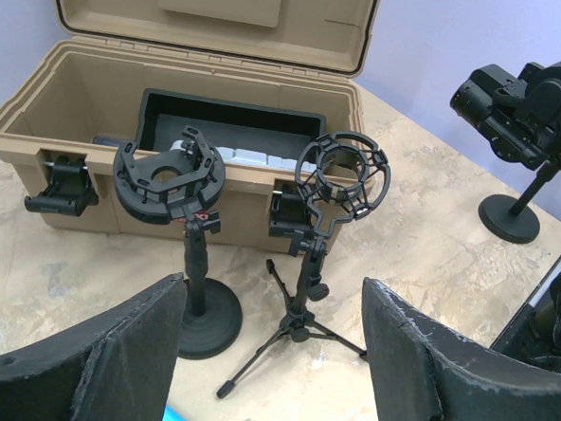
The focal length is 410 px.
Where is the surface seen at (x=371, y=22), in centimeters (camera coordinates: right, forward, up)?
(13.0, 57.6, 26.7)

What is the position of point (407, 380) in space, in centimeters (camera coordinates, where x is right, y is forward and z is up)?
(2.8, 8.8, -3.7)

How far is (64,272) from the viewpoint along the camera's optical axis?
0.543m

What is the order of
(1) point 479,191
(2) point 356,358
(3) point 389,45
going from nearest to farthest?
(2) point 356,358 < (1) point 479,191 < (3) point 389,45

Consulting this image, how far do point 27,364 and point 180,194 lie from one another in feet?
1.079

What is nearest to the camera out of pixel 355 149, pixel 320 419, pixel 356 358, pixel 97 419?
pixel 97 419

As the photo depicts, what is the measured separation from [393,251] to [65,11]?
1.958 ft

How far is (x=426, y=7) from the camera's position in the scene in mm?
808

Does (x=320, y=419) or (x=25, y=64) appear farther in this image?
(x=25, y=64)

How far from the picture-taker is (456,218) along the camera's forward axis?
71.3cm

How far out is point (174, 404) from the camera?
452mm

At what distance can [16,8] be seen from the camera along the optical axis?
577 mm

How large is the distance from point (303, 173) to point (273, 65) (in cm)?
22.7

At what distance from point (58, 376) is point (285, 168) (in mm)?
459

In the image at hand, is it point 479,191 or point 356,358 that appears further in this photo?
point 479,191

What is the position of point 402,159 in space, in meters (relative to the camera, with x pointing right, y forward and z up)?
(0.244, 0.805, 0.101)

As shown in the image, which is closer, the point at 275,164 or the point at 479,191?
the point at 275,164

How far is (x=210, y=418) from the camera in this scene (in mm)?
446

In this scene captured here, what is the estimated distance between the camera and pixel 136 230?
23.02 inches

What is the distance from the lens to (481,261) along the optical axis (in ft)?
2.146

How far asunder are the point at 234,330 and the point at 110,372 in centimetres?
43.8

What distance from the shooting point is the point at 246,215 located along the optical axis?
0.535 m

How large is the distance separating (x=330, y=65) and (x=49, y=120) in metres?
0.405
